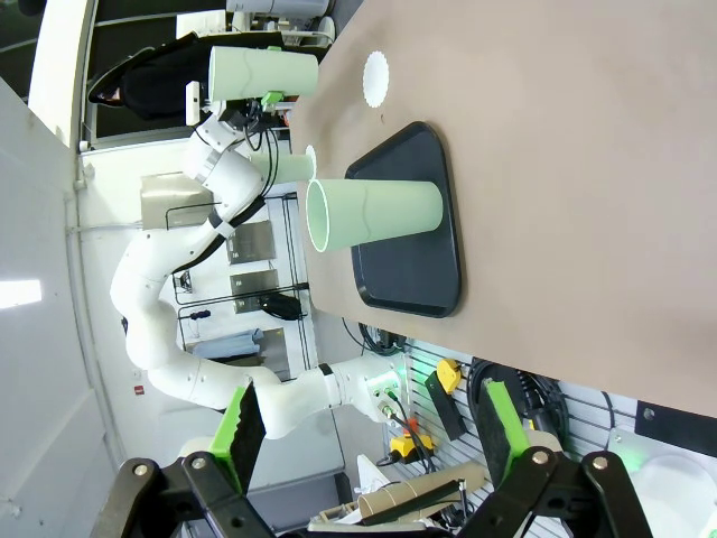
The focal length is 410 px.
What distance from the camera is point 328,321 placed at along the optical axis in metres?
3.925

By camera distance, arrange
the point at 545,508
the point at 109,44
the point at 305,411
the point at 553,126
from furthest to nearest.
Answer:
the point at 109,44
the point at 305,411
the point at 553,126
the point at 545,508

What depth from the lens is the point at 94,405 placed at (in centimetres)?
335.1

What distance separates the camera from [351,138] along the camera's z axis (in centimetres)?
74.3

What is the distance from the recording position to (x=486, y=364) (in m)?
0.655

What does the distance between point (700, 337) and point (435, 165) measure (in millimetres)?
374

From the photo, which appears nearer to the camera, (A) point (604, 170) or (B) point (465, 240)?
(A) point (604, 170)

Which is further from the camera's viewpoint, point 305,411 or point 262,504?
point 262,504

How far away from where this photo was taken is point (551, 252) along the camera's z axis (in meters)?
0.352

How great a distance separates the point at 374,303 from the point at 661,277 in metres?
0.516

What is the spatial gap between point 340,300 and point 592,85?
74.9 cm

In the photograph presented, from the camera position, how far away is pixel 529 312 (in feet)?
1.277

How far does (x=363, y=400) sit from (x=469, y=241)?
0.645 metres

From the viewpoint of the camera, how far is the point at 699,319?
21.8 centimetres

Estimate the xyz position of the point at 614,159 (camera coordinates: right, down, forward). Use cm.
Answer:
(19.7, -9.3, 27.0)

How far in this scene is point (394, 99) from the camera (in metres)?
0.574

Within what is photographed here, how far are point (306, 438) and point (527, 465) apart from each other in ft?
16.127

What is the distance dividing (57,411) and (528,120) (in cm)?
364.1

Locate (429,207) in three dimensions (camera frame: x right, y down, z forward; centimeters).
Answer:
(8.2, -8.8, 49.9)

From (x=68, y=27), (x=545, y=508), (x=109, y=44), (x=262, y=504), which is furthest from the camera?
(x=262, y=504)

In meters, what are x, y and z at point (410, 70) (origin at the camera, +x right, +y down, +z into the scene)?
(0.065, -0.292, 0.517)

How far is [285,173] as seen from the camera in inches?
38.10

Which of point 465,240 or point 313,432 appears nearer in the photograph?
point 465,240
